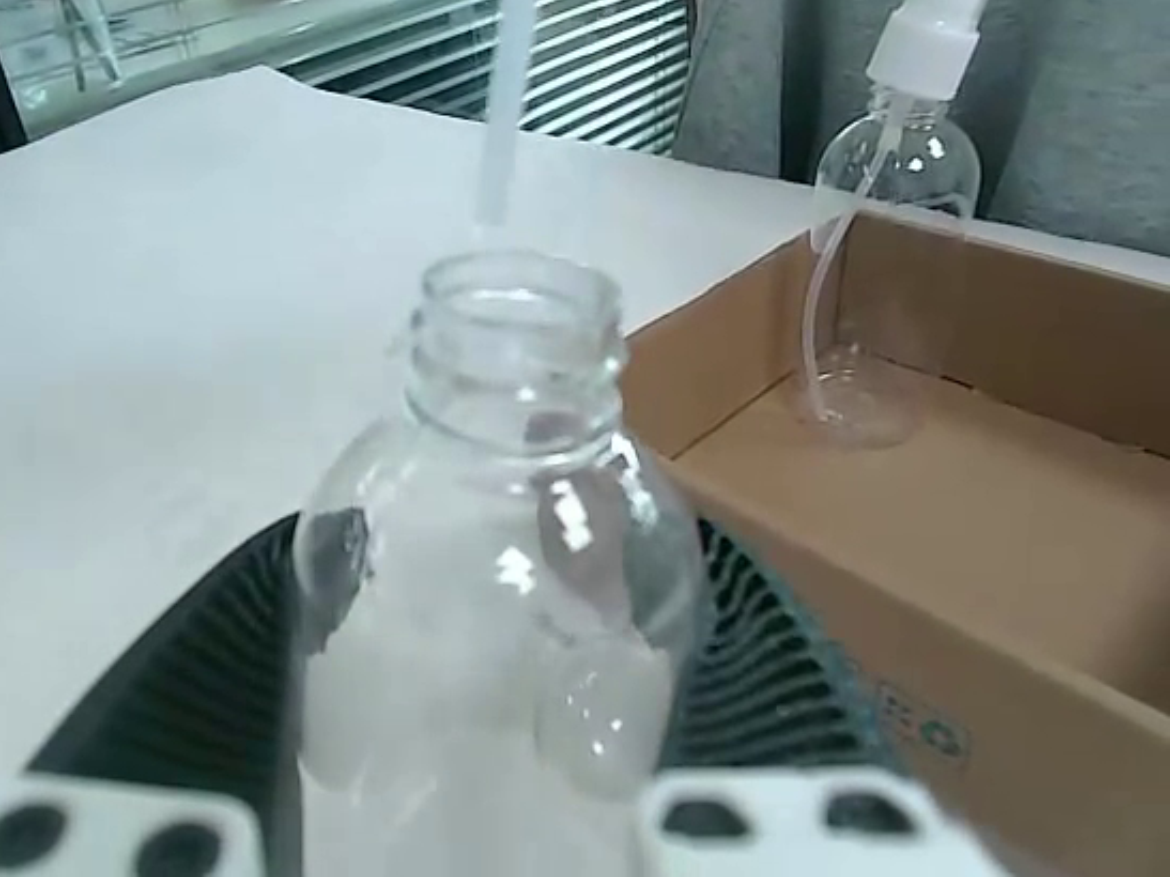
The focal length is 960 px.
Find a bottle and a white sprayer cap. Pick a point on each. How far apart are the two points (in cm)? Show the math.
Bottle: at (901, 165), depth ≈ 27.3 cm
White sprayer cap: at (929, 37), depth ≈ 24.9 cm
Gap in the image plane ≈ 2.8 cm
Depth gap = 27.3 - 24.9 = 2.4 cm
Straight-line distance = √(gap in the image plane² + depth gap²) = √(2.8² + 2.4²) = 3.7 cm
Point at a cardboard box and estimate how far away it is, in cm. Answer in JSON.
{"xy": [982, 561], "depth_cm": 27.8}
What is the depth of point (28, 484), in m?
0.341
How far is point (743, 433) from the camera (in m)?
0.331
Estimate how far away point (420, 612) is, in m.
0.114
